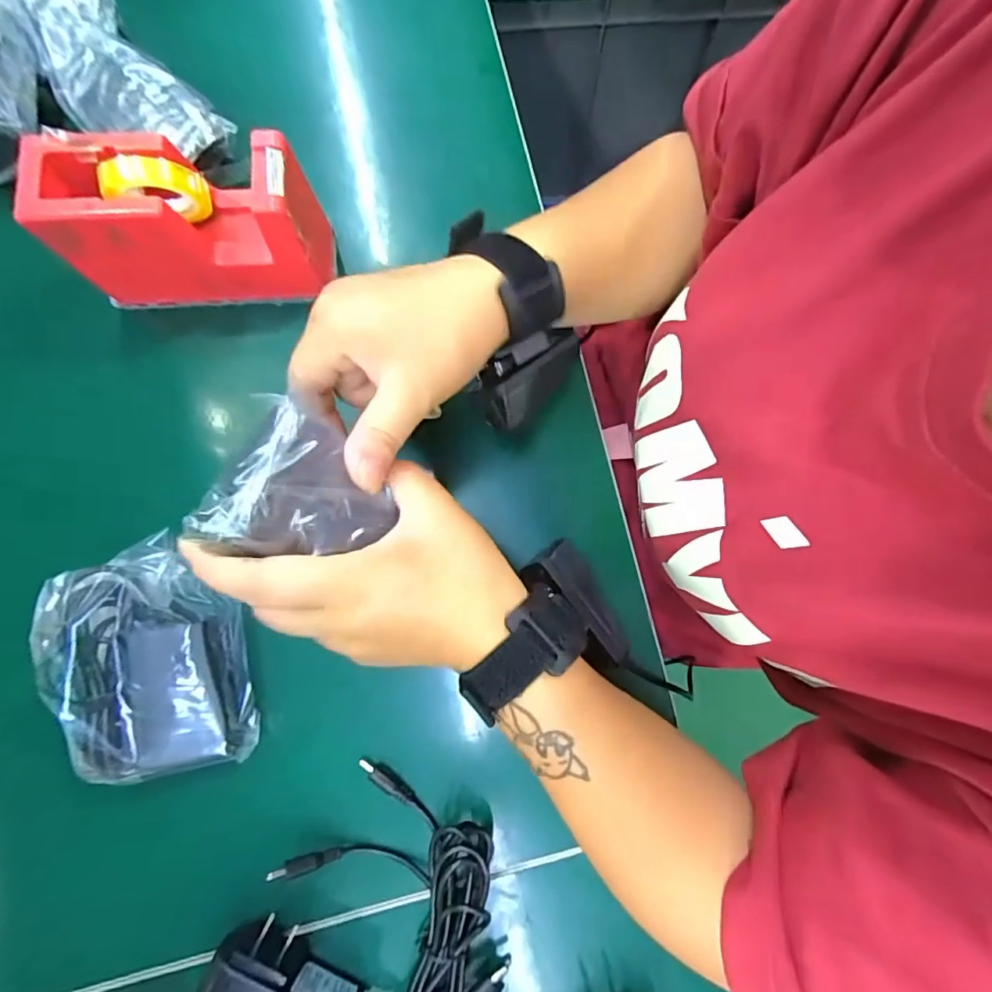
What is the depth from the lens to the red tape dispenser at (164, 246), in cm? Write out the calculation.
Opposite edges: (14, 218), (325, 212)
Real span across the line of sight ≈ 17.1 cm
Span in pixels = √((325 - 14)² + (218 - 212)²) = 311 px
Focal length ≈ 530 px
Distance = focal length · real span / span in pixels = 530 · 17.1 / 311 = 29.1 cm
